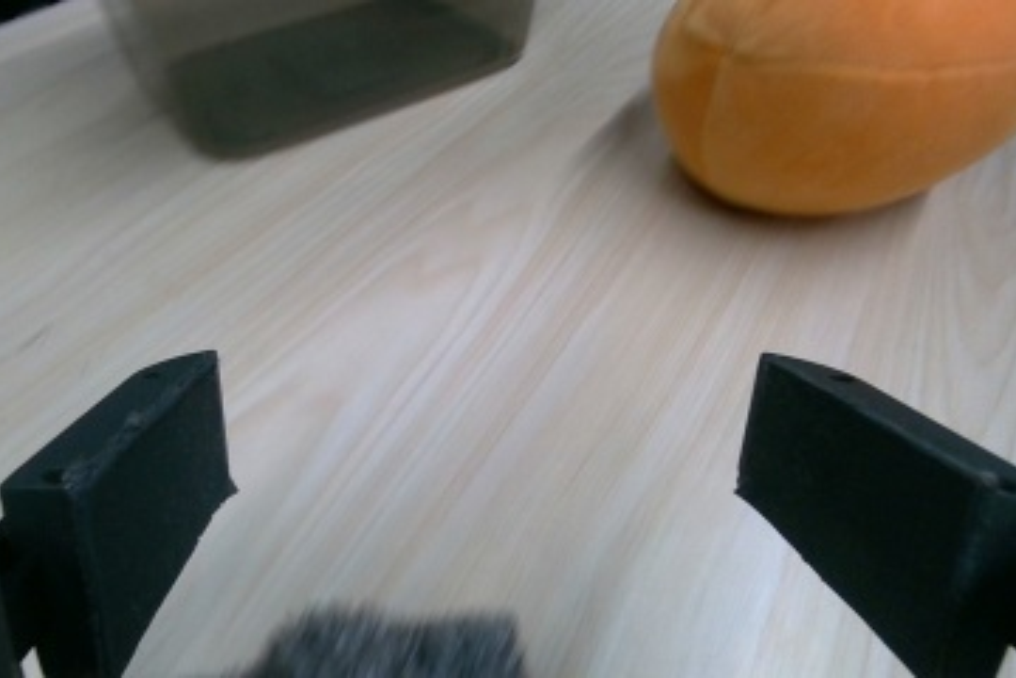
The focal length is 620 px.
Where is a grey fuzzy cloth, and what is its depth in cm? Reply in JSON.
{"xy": [342, 642], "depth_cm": 12.1}
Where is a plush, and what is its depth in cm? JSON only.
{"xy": [833, 100], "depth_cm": 19.2}
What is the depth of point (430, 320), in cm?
22.0
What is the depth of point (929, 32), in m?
0.180
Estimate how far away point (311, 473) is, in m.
0.181
